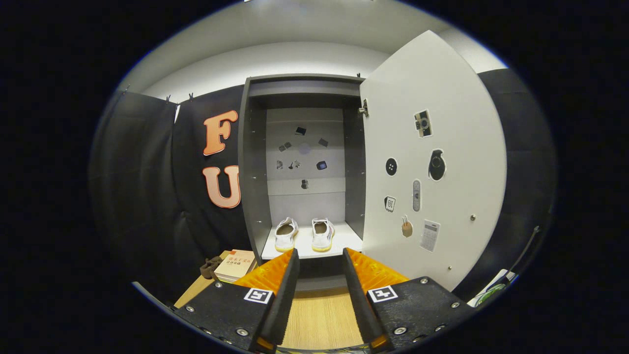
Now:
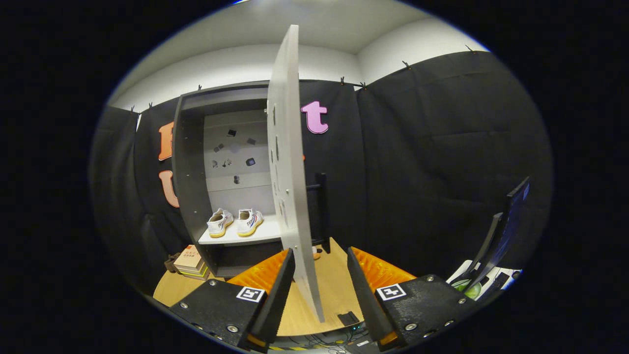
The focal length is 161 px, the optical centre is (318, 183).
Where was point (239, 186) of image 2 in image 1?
[307, 191]
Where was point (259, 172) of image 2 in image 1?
[331, 178]
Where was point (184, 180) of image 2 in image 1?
[249, 181]
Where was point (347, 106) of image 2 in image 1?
hidden
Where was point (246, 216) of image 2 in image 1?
[323, 228]
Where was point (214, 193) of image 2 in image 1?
[276, 198]
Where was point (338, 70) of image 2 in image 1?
hidden
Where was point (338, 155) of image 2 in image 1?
hidden
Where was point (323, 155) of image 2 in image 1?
hidden
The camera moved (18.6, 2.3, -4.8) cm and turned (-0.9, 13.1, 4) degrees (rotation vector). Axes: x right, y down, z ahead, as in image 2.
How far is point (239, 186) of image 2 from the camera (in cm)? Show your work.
Same point in image 1: (307, 191)
Lens distortion: too large to triangulate
Depth ≈ 72.1 cm
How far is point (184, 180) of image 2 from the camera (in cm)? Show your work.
Same point in image 1: (249, 181)
Lens distortion: too large to triangulate
Depth ≈ 42.2 cm
